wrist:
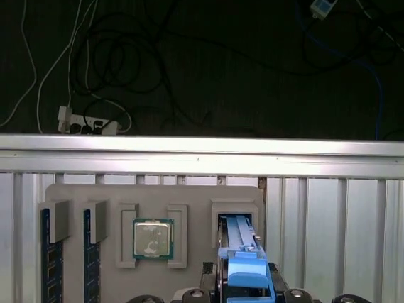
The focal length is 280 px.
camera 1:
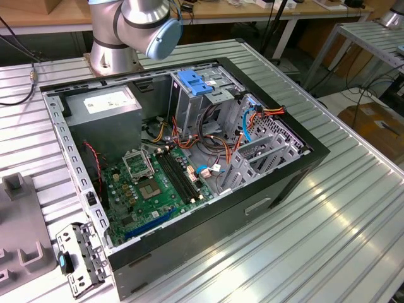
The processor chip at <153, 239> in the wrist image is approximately 37 millimetres in width.
